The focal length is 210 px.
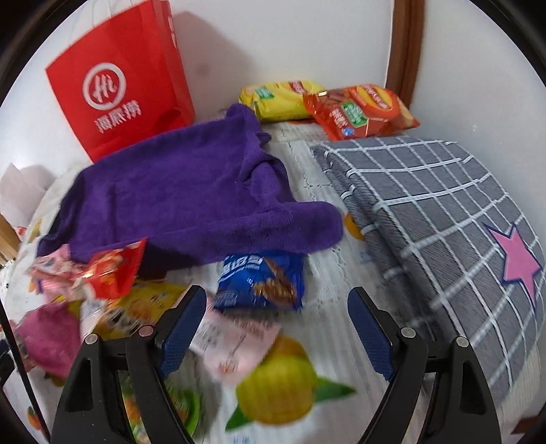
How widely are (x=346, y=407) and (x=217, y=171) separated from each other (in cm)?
25.6

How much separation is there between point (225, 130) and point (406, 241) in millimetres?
262

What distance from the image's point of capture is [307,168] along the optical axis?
0.24m

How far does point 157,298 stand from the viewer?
0.12 metres

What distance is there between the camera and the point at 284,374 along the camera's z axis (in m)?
0.11

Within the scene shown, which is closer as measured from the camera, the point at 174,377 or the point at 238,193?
the point at 174,377

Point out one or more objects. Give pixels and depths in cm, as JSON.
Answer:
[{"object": "folded grey checked cloth", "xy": [444, 211], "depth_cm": 15.6}, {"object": "pale pink packet", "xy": [235, 348], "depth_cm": 11.2}, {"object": "yellow bag", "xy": [279, 99], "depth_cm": 28.7}, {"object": "blue packet", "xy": [263, 279], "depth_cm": 13.4}, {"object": "orange bag", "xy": [361, 109], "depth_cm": 25.0}]

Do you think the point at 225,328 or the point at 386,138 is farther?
the point at 386,138

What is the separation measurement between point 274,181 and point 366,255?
0.10 metres

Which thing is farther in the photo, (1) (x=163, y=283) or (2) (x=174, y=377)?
(1) (x=163, y=283)

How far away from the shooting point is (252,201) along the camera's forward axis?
0.20 m

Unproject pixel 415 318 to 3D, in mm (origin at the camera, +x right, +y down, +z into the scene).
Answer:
(97, 60, 116)

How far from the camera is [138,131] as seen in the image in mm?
271

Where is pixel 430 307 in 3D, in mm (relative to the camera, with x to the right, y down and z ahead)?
(102, 50, 106)

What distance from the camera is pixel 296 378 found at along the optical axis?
11.2 centimetres

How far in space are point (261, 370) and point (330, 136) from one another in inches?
10.62

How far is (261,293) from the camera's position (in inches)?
5.01

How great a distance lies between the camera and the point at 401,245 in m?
0.13
